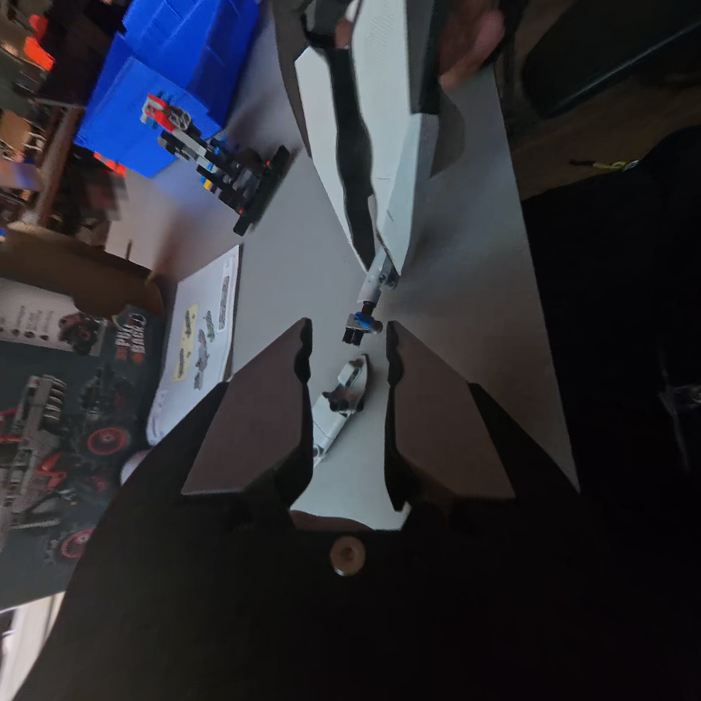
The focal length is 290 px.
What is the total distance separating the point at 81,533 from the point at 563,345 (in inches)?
17.40

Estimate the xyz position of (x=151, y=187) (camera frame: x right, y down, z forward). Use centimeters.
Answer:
(-35.7, -29.2, 52.7)

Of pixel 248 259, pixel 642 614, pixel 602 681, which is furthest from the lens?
pixel 248 259

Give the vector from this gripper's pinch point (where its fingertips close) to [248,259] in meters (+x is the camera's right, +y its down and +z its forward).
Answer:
(-0.098, -0.072, 0.130)

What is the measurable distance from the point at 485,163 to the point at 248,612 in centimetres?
20.4

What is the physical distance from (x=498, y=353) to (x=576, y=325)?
0.502ft

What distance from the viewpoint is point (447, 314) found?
0.154m

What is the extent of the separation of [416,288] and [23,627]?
723 millimetres

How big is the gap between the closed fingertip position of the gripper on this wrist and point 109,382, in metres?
0.290

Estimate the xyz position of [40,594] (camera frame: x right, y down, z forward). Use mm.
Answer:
(-245, 193, 233)

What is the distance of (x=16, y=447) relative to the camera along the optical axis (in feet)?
0.787

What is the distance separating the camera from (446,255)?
0.532 feet

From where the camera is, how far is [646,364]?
0.210 m

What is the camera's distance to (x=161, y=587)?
4.6 cm

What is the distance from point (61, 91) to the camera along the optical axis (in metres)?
0.696

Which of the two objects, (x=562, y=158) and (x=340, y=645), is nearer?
(x=340, y=645)

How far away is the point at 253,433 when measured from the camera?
0.076m

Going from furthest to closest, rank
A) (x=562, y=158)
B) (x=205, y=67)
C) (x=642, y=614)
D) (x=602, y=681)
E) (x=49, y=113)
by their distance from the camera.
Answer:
1. (x=49, y=113)
2. (x=562, y=158)
3. (x=205, y=67)
4. (x=642, y=614)
5. (x=602, y=681)

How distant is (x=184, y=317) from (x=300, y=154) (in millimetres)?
211

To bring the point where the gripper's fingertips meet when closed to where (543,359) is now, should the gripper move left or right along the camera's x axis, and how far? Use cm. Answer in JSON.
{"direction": "right", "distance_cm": 8.2}

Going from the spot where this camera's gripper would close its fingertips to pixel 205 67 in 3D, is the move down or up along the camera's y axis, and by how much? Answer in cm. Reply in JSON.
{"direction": "up", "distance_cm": 31.5}

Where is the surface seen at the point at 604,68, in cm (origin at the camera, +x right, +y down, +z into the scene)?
(17.8, -19.8, 20.7)

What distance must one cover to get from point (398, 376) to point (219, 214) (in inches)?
13.18

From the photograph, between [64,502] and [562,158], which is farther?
[562,158]

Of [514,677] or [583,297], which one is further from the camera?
[583,297]

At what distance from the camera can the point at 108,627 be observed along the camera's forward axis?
0.044 m

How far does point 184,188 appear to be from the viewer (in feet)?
1.396
